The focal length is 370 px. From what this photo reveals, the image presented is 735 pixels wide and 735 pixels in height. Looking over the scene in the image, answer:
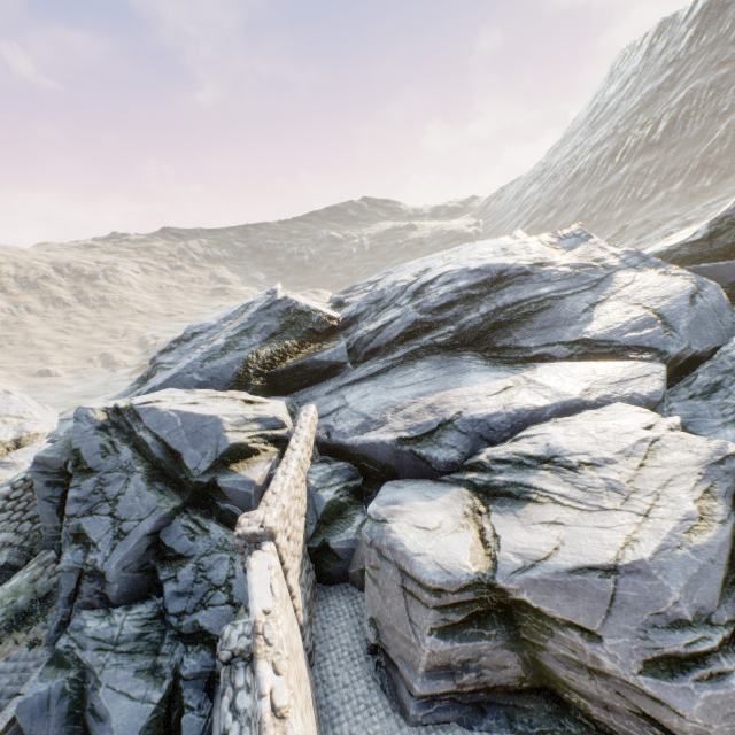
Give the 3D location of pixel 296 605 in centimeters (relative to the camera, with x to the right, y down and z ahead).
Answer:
(-129, 435, 671)

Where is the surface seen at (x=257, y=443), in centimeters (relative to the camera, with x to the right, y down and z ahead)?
(-298, 208, 999)

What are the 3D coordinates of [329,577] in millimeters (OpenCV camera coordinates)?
(-918, 5004, 8773)

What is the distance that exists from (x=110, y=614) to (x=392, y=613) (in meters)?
5.85

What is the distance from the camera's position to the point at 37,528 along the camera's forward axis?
11031mm

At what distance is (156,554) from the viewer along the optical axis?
26.9 feet

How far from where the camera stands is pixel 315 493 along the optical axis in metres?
9.39

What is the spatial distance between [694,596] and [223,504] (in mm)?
8663

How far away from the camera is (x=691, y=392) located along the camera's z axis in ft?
35.3

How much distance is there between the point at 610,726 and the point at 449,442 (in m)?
5.36

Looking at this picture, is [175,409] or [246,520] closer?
[246,520]

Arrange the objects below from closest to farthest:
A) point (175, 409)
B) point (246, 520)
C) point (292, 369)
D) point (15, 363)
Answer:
point (246, 520) → point (175, 409) → point (292, 369) → point (15, 363)

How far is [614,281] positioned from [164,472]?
16.0 m

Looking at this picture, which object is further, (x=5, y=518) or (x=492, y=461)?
(x=5, y=518)

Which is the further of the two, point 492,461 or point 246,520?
point 492,461

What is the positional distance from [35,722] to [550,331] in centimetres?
1585

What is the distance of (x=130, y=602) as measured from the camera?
7855mm

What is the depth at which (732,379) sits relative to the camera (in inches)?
409

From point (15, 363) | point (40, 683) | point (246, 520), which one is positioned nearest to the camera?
point (246, 520)

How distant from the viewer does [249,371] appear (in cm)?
1405

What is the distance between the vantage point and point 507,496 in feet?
24.0

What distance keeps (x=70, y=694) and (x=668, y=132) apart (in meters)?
101

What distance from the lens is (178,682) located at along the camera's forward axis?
7.05 meters
